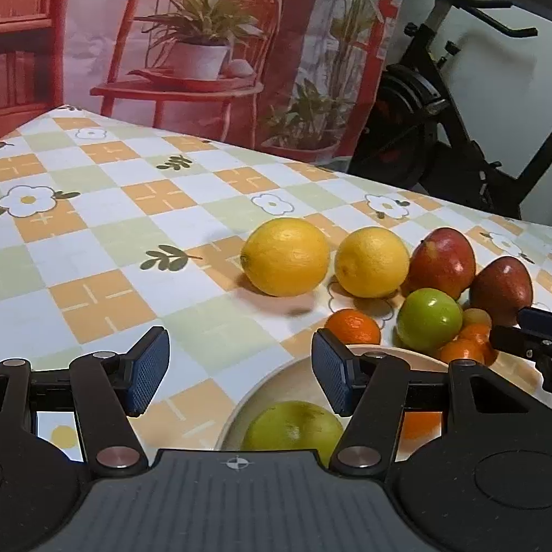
Q1. Should a planner that only sees the right half of the picture be able to grasp the green fruit near x=430, y=315?
A1. yes

Q2. Under the rule 'ignore the exercise bike near x=400, y=150 unless it is the nearer of it and the lemon near x=284, y=258 to the lens', is the exercise bike near x=400, y=150 ignored?
A2. yes

Q3. An arrow in the image starts at the green fruit near x=430, y=315 and ends at the lemon near x=284, y=258. Ignoring vertical movement, which way does it point, right or left?
A3. left

Q4. If a caption for this image read 'the exercise bike near x=400, y=150 is on the right, the lemon near x=284, y=258 is on the left', would the caption contain an error?
A4. no

Q5. If a function returns true when its first argument is farther from the camera, does `check(the green fruit near x=430, y=315, the exercise bike near x=400, y=150)` return true?
A5. no

